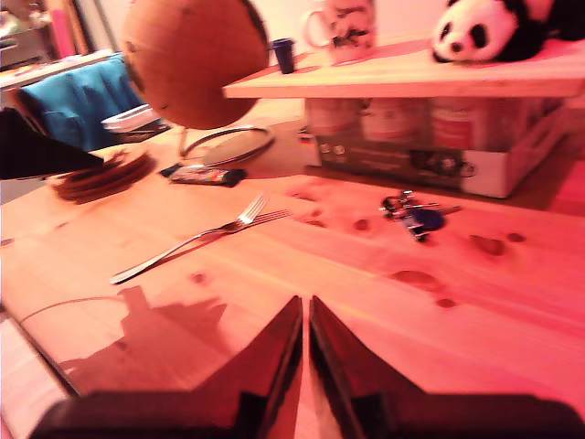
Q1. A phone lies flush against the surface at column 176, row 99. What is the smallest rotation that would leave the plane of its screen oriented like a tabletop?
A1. roughly 77 deg

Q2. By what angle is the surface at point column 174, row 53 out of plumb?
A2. roughly 10 deg

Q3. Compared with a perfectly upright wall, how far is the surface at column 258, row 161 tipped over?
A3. roughly 90 deg

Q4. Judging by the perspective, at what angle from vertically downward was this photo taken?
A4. roughly 61 deg

